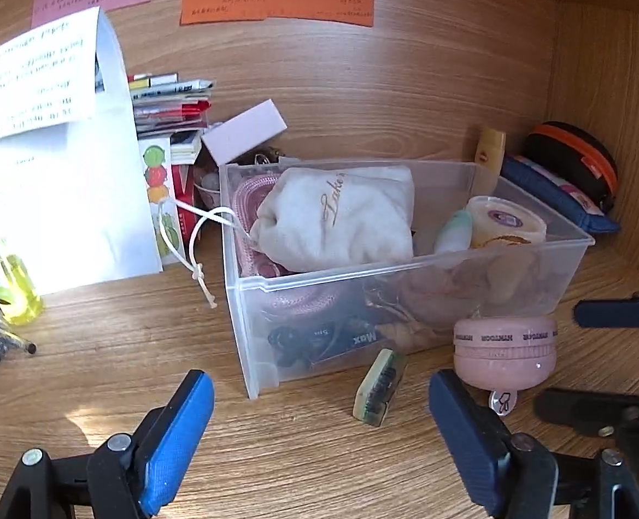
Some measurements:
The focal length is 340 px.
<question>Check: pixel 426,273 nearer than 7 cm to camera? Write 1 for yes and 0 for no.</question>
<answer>0</answer>
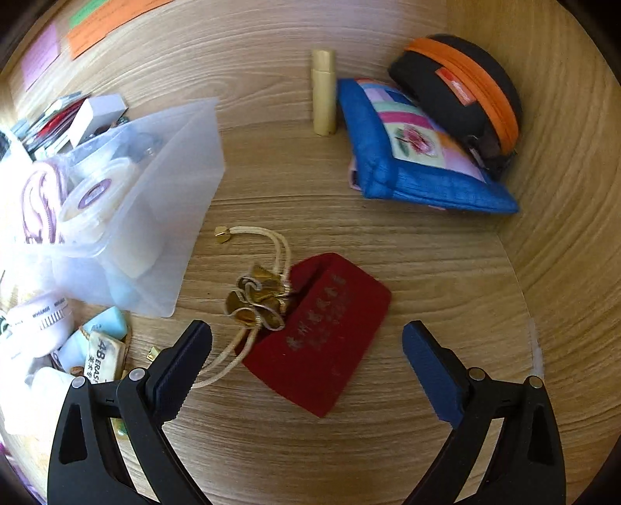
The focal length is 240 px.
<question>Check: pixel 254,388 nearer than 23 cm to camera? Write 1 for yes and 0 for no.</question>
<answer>1</answer>
